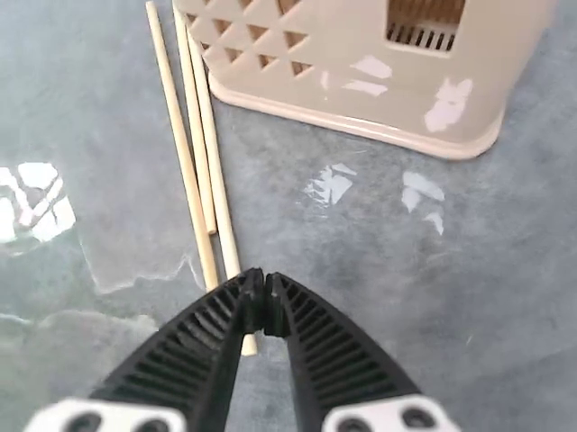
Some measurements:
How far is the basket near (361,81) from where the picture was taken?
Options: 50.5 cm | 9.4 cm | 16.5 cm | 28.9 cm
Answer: 16.5 cm
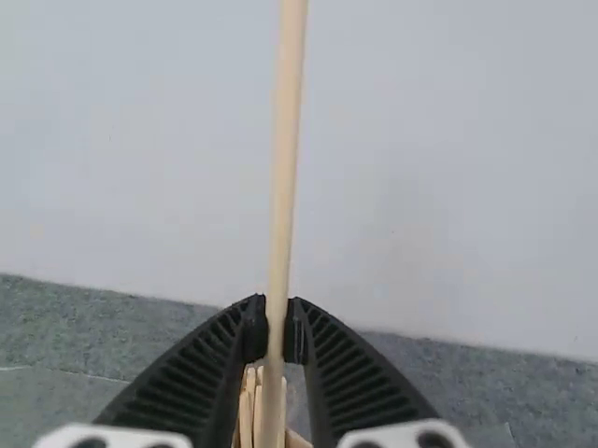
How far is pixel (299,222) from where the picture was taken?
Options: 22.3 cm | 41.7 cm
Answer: 41.7 cm
